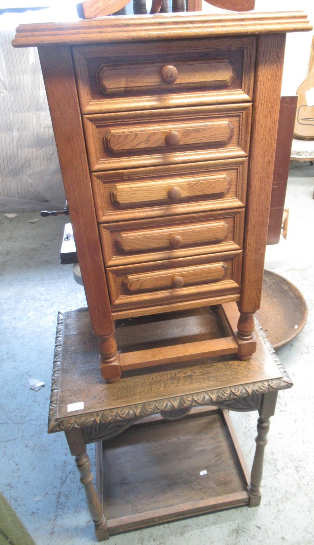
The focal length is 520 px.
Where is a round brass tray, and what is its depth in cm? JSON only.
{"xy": [281, 309], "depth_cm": 181.0}
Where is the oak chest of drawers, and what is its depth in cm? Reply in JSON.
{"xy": [166, 164], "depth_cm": 89.4}
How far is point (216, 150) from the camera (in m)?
0.90
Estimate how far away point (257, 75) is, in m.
0.86
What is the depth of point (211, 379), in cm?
106.1
